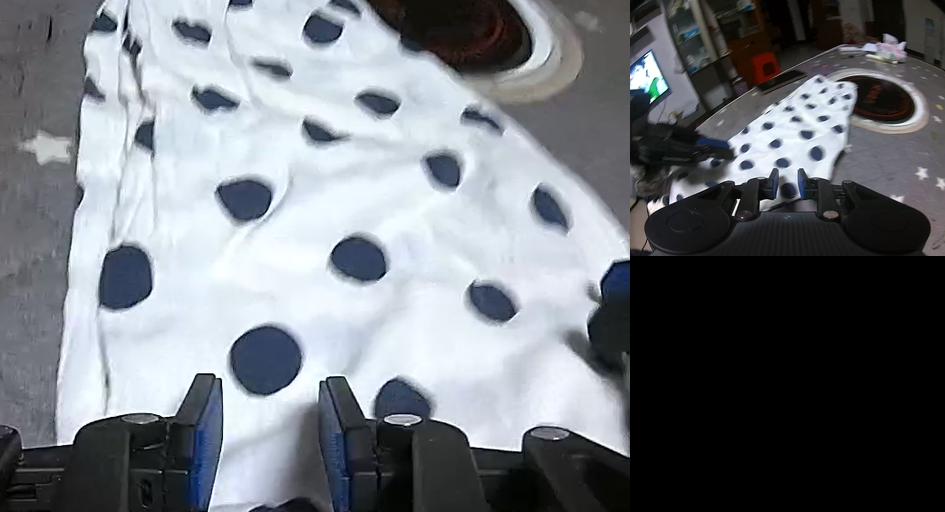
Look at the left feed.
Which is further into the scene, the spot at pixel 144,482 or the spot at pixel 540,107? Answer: It's the spot at pixel 540,107.
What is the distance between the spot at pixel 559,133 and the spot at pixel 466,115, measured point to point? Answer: approx 8 cm
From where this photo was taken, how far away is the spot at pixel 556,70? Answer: Close to 40 cm.
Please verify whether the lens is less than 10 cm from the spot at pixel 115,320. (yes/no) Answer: no
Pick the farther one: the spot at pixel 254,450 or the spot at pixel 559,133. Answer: The spot at pixel 559,133 is deeper.
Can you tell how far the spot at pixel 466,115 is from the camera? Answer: The spot at pixel 466,115 sits about 29 cm away.
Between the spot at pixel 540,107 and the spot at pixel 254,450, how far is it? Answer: roughly 27 cm
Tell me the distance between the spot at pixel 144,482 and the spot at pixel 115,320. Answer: About 9 cm, straight-line.
